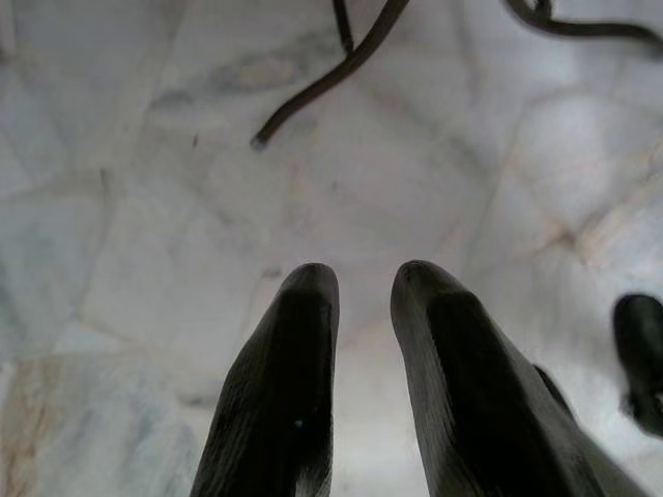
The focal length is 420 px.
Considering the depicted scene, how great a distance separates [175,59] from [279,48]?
0.700 feet

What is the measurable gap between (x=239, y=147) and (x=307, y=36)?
0.845 ft

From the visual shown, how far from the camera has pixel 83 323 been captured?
2.744 ft

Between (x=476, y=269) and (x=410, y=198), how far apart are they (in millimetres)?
154

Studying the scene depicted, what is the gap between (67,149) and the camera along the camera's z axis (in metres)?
0.87

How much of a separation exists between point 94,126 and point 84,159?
0.07 metres

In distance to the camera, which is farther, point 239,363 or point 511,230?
point 511,230

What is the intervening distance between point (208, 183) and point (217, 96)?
178 mm

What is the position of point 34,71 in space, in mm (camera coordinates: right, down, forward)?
(-638, -375, 893)

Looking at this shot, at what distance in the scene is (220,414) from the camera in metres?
0.07

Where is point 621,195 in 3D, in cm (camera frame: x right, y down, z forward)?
(43.3, -8.0, 63.4)

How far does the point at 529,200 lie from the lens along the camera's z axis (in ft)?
2.16

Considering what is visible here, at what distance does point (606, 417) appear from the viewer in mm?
613

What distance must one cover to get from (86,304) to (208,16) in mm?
632

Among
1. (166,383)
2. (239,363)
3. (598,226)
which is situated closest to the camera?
(239,363)

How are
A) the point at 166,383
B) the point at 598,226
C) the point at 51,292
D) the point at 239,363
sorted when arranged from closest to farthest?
the point at 239,363 < the point at 598,226 < the point at 166,383 < the point at 51,292

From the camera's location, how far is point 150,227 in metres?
0.82

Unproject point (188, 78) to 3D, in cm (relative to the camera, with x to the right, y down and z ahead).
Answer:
(-29.4, -34.1, 84.3)

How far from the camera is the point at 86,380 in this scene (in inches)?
32.21

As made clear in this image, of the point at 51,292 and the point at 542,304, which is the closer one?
the point at 542,304

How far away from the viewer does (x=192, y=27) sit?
0.85 m

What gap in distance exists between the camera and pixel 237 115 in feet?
2.67

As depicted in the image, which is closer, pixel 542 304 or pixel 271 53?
pixel 542 304
